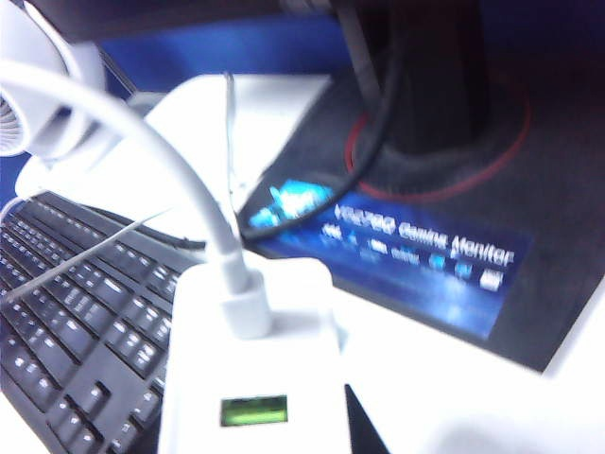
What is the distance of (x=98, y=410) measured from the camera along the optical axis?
257 mm

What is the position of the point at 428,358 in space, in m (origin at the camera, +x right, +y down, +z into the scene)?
(0.058, 0.064, 0.207)

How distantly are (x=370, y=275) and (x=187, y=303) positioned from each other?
0.531 feet

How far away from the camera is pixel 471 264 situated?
0.718 feet

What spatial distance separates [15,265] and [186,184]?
0.456 metres

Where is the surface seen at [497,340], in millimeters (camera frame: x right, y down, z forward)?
(84, 51, 192)

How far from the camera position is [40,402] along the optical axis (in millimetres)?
287

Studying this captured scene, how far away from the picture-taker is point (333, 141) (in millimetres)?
333

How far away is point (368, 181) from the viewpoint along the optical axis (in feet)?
0.940

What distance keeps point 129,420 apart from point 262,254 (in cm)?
21.2

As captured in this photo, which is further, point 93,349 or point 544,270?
point 93,349

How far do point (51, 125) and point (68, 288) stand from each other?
0.314 m

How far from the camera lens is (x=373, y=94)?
0.890 feet

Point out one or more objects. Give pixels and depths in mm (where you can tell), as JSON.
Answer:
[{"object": "white cable", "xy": [161, 151]}, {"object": "charger", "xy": [250, 378], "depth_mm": 85}]

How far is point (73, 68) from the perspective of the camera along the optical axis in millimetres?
542

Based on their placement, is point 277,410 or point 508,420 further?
point 508,420

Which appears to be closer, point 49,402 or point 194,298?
point 194,298

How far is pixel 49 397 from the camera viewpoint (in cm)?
28.5
